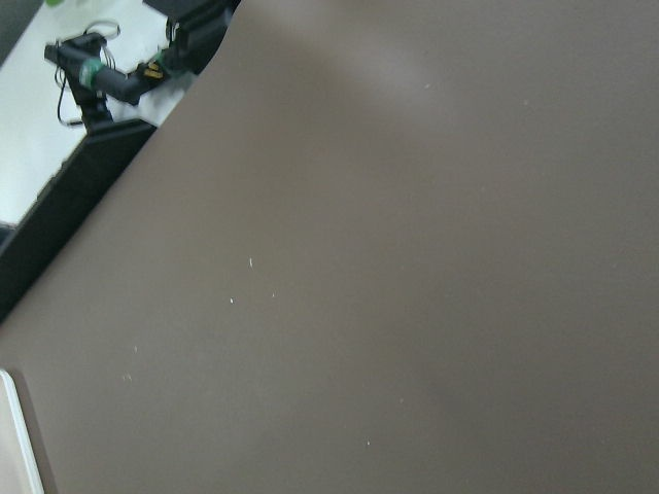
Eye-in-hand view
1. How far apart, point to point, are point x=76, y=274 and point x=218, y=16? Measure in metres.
0.289 metres
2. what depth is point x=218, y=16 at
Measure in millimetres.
458 millimetres
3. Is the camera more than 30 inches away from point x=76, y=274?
no
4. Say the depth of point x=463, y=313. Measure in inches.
11.5 inches
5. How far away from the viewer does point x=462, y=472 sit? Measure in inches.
10.8 inches
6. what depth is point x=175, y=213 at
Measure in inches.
16.9 inches
